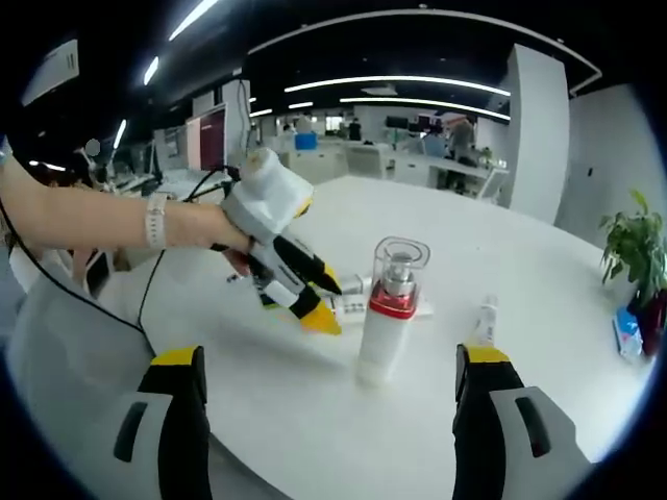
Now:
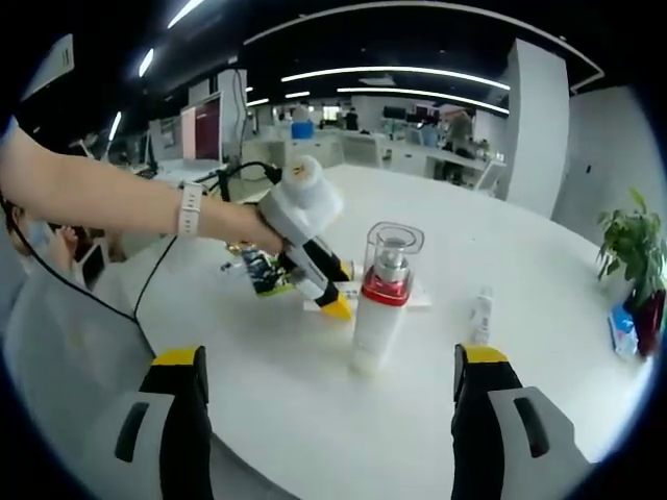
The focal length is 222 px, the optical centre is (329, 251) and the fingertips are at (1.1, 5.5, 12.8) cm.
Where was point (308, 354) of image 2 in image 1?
[313, 366]
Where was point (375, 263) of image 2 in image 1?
[382, 277]
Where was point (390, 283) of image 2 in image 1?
[397, 297]
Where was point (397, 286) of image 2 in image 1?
[404, 300]
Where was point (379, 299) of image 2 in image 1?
[386, 312]
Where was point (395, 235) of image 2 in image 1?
[402, 250]
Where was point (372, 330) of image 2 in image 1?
[379, 343]
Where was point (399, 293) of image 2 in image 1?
[406, 306]
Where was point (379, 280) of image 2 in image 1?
[387, 294]
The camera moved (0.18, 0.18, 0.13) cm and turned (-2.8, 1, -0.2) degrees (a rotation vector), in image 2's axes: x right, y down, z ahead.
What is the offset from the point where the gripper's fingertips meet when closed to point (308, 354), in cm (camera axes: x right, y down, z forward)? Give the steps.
Same point in image 1: (313, 366)
Lens distortion: small
With the camera's turn undone = (313, 366) rotated by (2.8, -1, 0.2) degrees = (309, 353)
Parallax in x = 309 − 308 = 1 px, too small to triangulate
Estimated depth ≈ 24.6 cm
Right of the camera ≈ -2.6 cm
Down from the camera ≈ 12.4 cm
From the fingertips = (right, down, depth) − fingertips = (-2.6, 12.4, 24.6) − (1.1, 5.5, 12.8) = (-3.7, 6.9, 11.8) cm
Between the fingers? no
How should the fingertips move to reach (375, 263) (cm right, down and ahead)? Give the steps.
Same point in image 1: (382, 277)
Lens distortion: small
With the camera's turn undone = (382, 277) rotated by (2.8, -1, 0.2) degrees = (378, 266)
Parallax in x = 378 − 375 = 3 px, too small to triangulate
Estimated depth ≈ 15.7 cm
Right of the camera = (x − centre x) × depth / focal length = (375 − 329) × 15.7 / 222 = 3.3 cm
Down from the camera = (y − centre y) × depth / focal length = (263 − 251) × 15.7 / 222 = 0.8 cm
From the fingertips = (right, down, depth) − fingertips = (3.3, 0.8, 15.7) − (1.1, 5.5, 12.8) = (2.2, -4.7, 2.9) cm
Between the fingers? no
